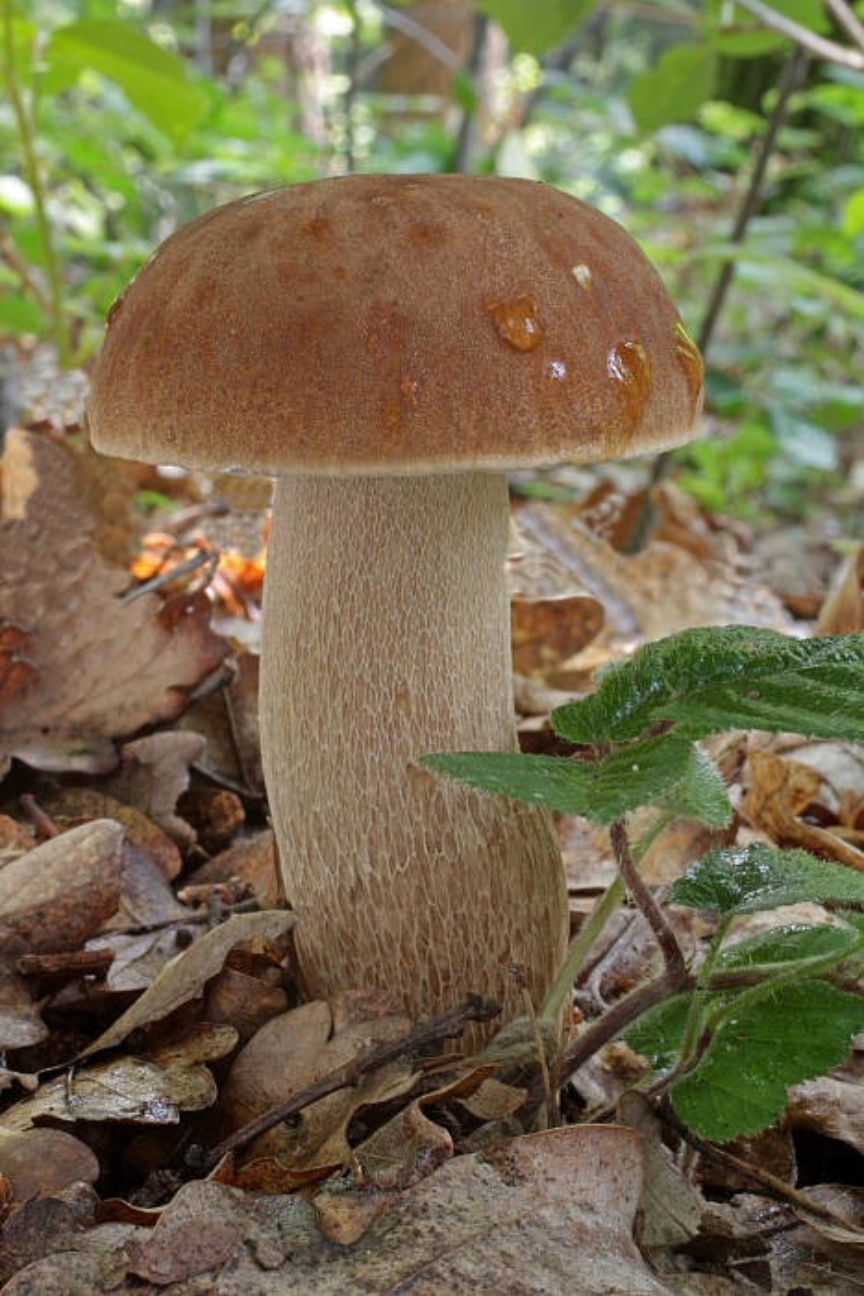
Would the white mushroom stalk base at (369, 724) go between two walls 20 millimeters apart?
No.
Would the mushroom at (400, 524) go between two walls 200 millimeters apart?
Yes.
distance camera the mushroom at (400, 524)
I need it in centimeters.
Estimated at 26.1 centimeters.
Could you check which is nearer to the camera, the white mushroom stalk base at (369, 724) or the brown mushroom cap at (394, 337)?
Looks like the brown mushroom cap.
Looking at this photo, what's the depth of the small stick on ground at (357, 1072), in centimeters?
Its depth is about 23.6 centimeters.
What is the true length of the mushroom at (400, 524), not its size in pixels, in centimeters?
Looks like 13.7 centimeters.
